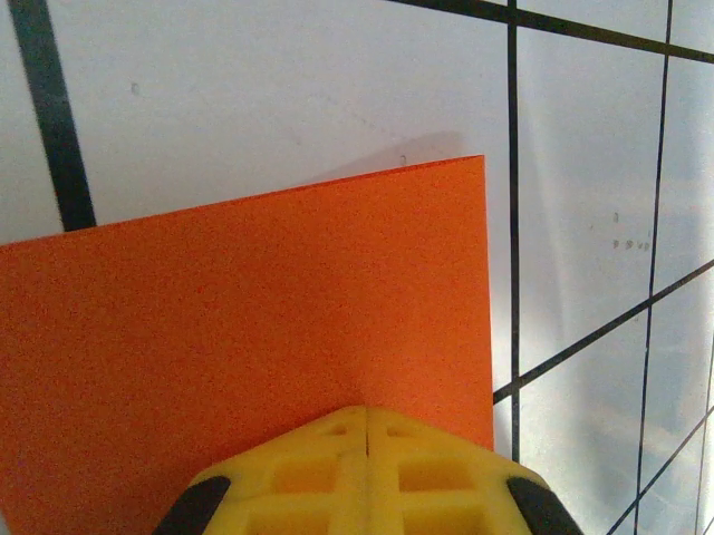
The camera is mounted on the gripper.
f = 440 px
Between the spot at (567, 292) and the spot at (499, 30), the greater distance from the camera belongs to the spot at (567, 292).
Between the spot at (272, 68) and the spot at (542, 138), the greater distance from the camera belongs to the spot at (542, 138).
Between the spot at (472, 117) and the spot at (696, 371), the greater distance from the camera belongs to the spot at (696, 371).
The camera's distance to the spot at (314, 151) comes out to 7.9 cm.
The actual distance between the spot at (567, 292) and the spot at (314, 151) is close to 10.3 cm.
